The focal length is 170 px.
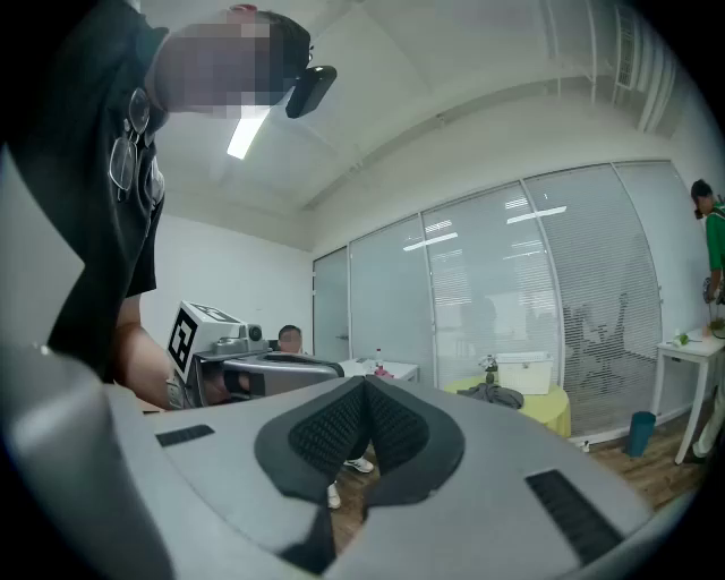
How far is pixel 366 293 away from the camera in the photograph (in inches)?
83.85

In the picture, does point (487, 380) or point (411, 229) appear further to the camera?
point (411, 229)

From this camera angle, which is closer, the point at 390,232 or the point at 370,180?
the point at 390,232

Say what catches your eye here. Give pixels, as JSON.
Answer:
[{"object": "white side table", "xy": [693, 355]}]

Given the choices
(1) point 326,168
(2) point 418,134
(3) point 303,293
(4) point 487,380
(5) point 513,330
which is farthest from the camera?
(3) point 303,293

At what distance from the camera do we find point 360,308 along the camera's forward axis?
85.18 inches

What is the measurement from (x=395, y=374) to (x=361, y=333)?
0.82 m

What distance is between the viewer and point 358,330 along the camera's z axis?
2142 mm

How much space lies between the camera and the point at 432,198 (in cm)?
165.8

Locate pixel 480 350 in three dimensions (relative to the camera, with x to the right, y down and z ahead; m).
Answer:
(1.005, 0.530, 1.249)

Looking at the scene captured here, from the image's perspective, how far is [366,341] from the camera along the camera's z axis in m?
2.04

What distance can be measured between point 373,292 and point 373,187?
1.52 metres

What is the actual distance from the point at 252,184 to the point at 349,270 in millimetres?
2212

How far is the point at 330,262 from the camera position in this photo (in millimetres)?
2735

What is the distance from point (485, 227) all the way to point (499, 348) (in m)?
1.07

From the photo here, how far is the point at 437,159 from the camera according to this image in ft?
5.36

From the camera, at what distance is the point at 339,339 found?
2.37 metres

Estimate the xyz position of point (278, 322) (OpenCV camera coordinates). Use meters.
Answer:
(-1.314, 0.521, 2.463)
